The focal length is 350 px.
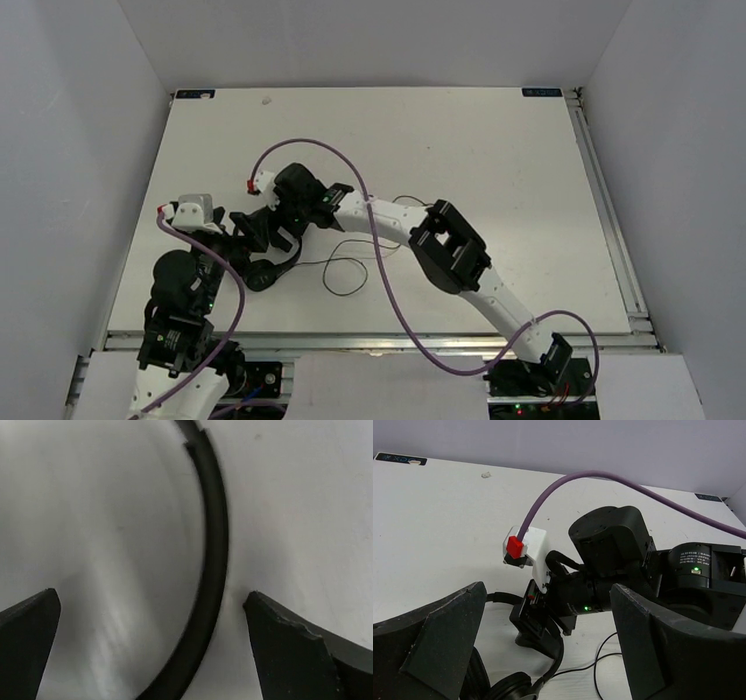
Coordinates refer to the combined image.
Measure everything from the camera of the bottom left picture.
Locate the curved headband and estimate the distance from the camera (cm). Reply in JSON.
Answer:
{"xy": [216, 521], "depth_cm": 14.1}

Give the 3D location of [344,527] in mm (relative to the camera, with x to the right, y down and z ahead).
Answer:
(66, -14, 148)

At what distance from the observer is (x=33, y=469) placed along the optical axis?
5.80 inches

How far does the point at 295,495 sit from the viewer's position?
5.81 inches

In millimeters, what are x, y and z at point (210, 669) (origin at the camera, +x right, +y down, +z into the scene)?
(10, 48, 153)

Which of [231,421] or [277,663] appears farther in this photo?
[231,421]

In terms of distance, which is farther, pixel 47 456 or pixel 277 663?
pixel 47 456

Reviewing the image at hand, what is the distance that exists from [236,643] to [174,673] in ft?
0.098

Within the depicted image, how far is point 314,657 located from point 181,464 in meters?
0.094

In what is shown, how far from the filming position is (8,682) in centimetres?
10.0

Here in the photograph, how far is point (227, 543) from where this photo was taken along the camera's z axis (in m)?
0.142

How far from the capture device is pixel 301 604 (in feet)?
0.495

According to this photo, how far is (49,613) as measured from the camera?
13.4 centimetres

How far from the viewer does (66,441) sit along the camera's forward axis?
0.480 ft

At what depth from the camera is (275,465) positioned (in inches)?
5.77

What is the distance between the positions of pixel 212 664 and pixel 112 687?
0.045 m

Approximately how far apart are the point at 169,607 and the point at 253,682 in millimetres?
50
